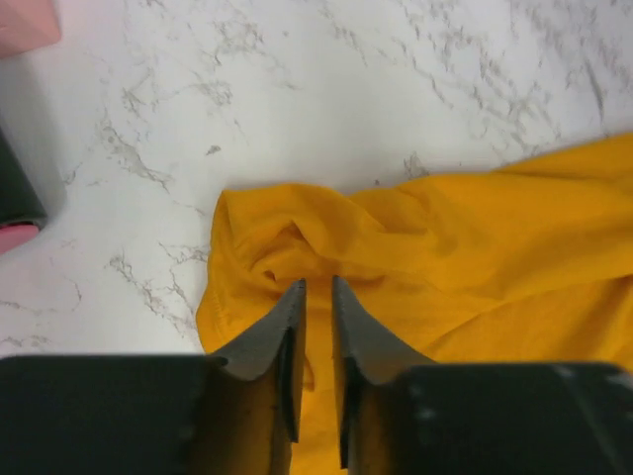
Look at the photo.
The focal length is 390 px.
the spot at pixel 423,234 depth (from camera) (inches)	10.2
camera-to-spot at pixel 141,22 distance (inches)	11.4
closer: the spot at pixel 238,341 or the spot at pixel 228,150	spot at pixel 238,341
larger camera distance the spot at pixel 250,120 or the spot at pixel 563,416	spot at pixel 250,120
viewer distance to the spot at pixel 549,352 (inches)	11.7
